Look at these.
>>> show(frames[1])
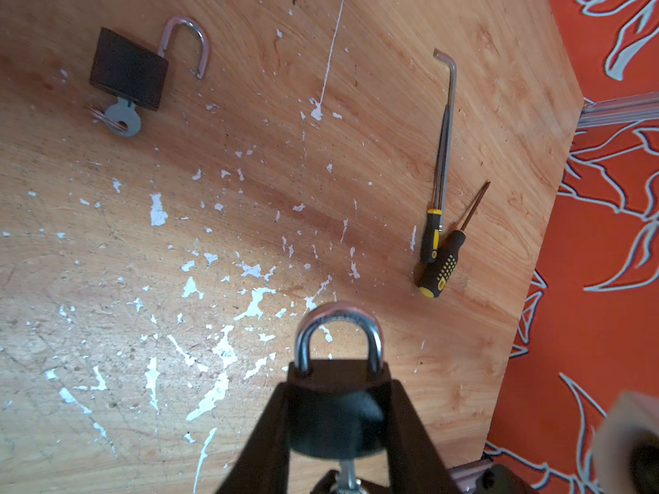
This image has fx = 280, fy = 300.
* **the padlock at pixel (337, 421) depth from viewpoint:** 8 cm
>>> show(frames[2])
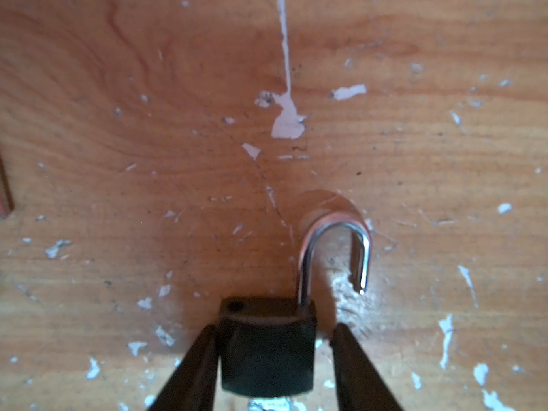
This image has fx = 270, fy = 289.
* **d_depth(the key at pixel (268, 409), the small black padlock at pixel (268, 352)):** 2 cm
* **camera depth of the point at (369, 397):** 7 cm
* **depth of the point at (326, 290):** 10 cm
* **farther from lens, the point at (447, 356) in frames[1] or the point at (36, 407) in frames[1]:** The point at (447, 356) in frames[1]
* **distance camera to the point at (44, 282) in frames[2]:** 9 cm
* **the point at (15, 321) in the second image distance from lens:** 9 cm
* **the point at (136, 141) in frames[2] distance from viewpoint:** 8 cm
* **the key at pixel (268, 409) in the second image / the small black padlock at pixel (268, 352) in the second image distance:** 4 cm
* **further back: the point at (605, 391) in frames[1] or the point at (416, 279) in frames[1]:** The point at (605, 391) in frames[1]
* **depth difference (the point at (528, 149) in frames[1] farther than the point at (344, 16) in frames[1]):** 22 cm
